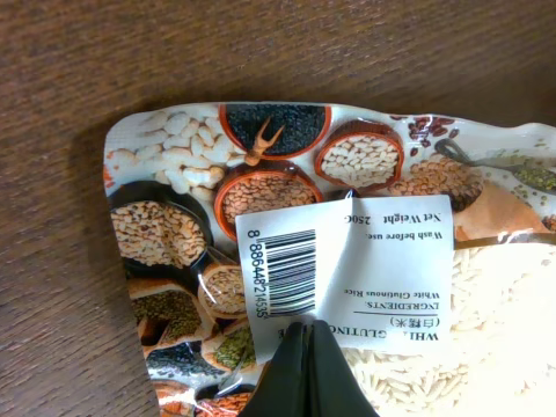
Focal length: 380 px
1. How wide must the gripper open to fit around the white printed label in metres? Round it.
0.05
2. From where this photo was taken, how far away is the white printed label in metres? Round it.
0.09
